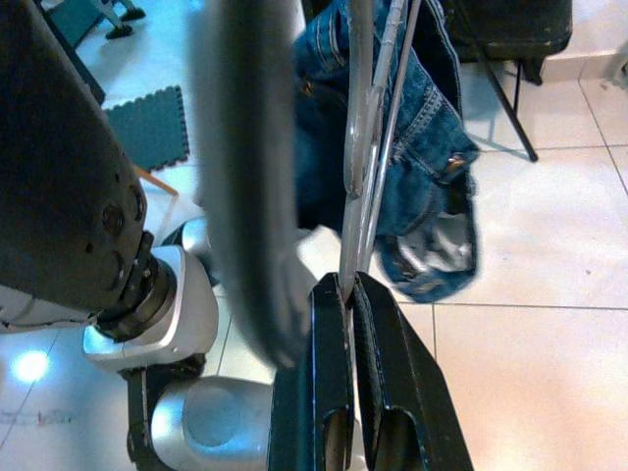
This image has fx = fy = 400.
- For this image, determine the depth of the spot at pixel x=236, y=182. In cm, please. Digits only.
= 9.9
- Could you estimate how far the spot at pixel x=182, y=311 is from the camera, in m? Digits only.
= 0.346
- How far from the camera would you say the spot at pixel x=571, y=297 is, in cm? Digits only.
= 89.9
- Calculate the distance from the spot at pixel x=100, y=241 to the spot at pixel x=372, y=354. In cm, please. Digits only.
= 20.4
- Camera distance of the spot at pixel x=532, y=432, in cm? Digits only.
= 79.1
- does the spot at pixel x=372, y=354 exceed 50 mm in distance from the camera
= yes
